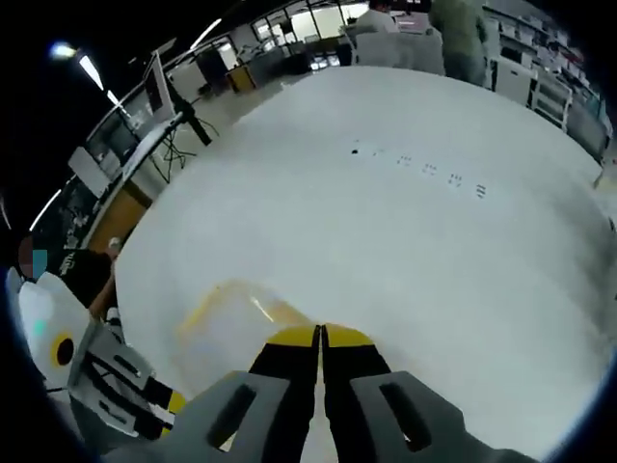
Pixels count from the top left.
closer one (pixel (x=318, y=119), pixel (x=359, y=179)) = pixel (x=359, y=179)
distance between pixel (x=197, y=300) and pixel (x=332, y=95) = 59.6 centimetres
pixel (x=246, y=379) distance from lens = 5.4 centimetres
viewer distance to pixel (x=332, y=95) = 49.1 centimetres
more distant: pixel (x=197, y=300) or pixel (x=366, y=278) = pixel (x=197, y=300)
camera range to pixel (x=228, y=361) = 19.3 centimetres
